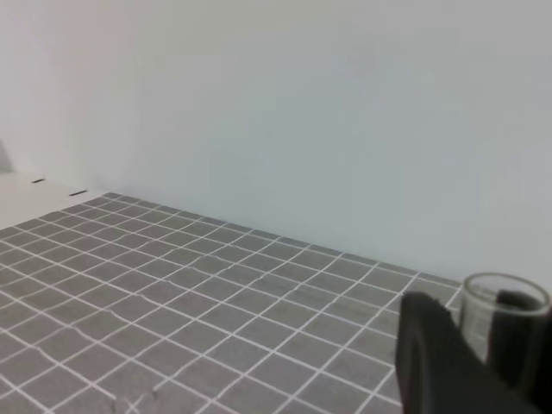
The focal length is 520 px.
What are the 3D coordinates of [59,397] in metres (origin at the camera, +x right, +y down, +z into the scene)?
(-0.159, 0.136, 0.408)

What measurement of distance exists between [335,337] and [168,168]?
1.417ft

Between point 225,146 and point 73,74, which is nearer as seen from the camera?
point 225,146

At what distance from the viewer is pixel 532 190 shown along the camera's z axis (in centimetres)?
48.9

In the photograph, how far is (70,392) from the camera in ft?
1.35

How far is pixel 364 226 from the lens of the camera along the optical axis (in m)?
0.61

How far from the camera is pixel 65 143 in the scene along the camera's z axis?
0.95 meters

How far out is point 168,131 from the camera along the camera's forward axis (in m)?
0.77

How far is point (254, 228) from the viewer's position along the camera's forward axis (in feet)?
2.36

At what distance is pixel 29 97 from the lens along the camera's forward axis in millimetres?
978

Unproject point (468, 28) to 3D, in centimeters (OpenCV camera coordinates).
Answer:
(18.2, -17.4, 47.7)

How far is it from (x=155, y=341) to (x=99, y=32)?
0.53m

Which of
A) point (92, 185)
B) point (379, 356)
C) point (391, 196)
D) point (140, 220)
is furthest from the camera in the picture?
point (92, 185)

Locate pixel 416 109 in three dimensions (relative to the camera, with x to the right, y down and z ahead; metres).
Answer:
(0.151, -0.112, 0.530)

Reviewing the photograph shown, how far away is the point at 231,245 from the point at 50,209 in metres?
0.36

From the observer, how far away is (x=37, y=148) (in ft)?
3.36

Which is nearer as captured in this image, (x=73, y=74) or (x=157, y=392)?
(x=157, y=392)

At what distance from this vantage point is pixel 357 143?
58.3 cm

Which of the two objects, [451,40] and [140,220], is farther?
[140,220]

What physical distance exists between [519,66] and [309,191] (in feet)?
0.88

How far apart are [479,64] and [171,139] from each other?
44.2cm

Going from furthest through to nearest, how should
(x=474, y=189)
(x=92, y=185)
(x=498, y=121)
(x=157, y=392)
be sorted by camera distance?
1. (x=92, y=185)
2. (x=474, y=189)
3. (x=498, y=121)
4. (x=157, y=392)

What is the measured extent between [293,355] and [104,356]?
16.3 cm
